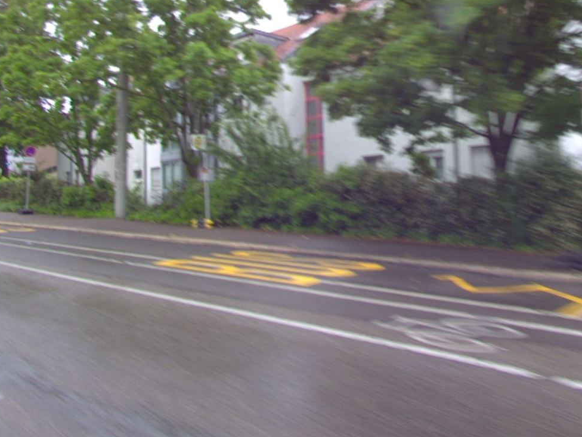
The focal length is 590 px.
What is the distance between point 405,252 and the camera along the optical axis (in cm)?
1045

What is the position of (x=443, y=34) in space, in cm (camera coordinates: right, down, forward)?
(241, -279, 900)

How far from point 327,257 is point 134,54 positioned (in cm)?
1197

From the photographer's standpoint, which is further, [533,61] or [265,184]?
[265,184]

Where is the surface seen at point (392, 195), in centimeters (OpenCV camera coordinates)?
(219, -47, 1267)

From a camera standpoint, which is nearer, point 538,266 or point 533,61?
point 538,266

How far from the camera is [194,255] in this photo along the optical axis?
1163 centimetres

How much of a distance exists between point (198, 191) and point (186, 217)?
876 mm

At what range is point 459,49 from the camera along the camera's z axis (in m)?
9.02

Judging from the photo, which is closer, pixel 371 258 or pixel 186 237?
pixel 371 258

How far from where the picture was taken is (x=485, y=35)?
8825mm

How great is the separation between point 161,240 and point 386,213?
5443mm

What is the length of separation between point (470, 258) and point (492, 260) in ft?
1.17

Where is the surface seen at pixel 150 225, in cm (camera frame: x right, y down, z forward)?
(-416, 17, 1838)

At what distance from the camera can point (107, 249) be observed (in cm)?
1301

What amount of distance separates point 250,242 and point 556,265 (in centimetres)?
658

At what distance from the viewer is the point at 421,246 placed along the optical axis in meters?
11.5

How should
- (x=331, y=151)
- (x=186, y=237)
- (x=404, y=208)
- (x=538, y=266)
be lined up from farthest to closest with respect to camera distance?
(x=331, y=151), (x=186, y=237), (x=404, y=208), (x=538, y=266)

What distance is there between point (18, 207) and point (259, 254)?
18.5 m

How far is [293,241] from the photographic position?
12647 millimetres

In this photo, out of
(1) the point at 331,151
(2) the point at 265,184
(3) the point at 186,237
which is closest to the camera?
(3) the point at 186,237

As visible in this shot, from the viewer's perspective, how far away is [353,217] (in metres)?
13.6

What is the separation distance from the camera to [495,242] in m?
11.2
